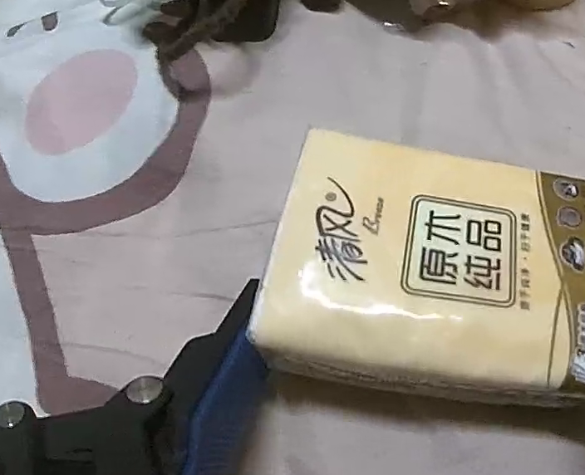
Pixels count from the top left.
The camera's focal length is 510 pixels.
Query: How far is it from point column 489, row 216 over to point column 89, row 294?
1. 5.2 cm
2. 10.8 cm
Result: 2. 10.8 cm
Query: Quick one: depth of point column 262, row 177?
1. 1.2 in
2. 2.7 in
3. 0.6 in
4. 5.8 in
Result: 4. 5.8 in
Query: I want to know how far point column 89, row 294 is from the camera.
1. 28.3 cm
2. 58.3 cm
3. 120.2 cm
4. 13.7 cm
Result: 4. 13.7 cm
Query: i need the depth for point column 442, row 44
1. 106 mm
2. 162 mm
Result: 2. 162 mm
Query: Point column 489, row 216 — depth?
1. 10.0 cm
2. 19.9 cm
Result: 1. 10.0 cm
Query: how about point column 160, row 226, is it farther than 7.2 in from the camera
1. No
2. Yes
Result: 1. No
